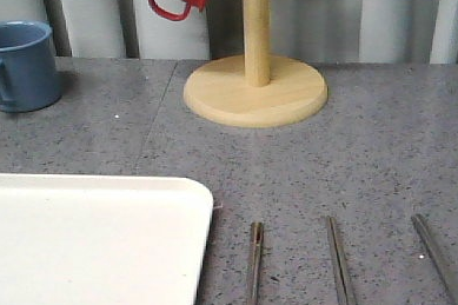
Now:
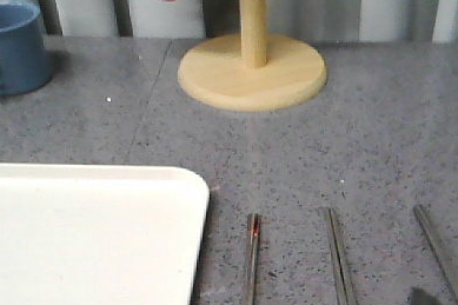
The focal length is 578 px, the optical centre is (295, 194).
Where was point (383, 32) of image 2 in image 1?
[382, 54]
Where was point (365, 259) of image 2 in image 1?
[365, 265]
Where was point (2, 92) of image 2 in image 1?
[14, 109]
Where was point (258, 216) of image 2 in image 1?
[261, 224]
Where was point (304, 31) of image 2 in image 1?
[305, 53]
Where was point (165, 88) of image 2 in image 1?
[171, 106]
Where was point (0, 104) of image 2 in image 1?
[11, 120]
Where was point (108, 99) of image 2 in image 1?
[116, 116]
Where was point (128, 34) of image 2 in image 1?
[136, 56]
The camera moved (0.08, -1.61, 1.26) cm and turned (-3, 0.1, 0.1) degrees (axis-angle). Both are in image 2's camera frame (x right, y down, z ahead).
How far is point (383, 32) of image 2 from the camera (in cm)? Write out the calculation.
Same point in image 1: (382, 54)
Lens distortion: small
With the camera's turn undone = (382, 54) rotated by (3, -0.1, -0.1) degrees = (382, 21)
Disparity in y = 21 - 32 = -11 px
Pixels from centre = 21 - 194 = -173 px
Depth = (focal length * move down - pixels from centre * move ahead) / disparity = (578 * (-1.61) - (-173) * 1.26) / (-11) = (-930.58 - (-217.98)) / (-11) = -712.6 / (-11) = 64.8 cm
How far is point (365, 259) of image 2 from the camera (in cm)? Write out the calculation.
Same point in image 1: (365, 265)
Lens distortion: small
With the camera's turn undone = (365, 265) rotated by (3, -0.1, -0.1) degrees = (364, 234)
Disparity in y = 234 - 259 = -25 px
Pixels from centre = 234 - 194 = 40 px
Depth = (focal length * move down - pixels from centre * move ahead) / disparity = (578 * (-1.61) - 40 * 1.26) / (-25) = (-930.58 - 50.4) / (-25) = -980.98 / (-25) = 39.2 cm
